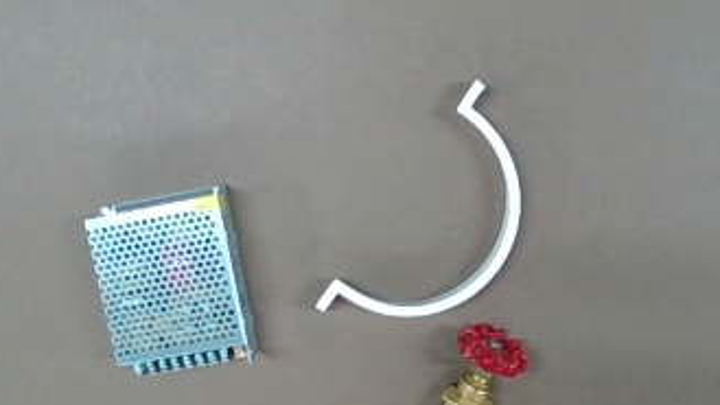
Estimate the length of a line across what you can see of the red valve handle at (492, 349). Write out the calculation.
Physical size ≈ 5.2 cm
Opposite edges: (459, 333), (526, 366)
Size in the image = √((526 − 459)² + (366 − 333)²) = 75 px
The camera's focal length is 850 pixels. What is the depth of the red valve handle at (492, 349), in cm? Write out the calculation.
Distance = focal length × physical size / size in the image = 850 × 5.2 / 75 = 58.9 cm
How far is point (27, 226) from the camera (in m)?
0.647
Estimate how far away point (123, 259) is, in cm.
60.8
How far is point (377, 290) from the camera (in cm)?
63.4
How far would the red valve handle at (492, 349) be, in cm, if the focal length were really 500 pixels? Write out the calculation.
Distance = focal length × physical size / size in the image = 500 × 5.2 / 75 = 34.7 cm
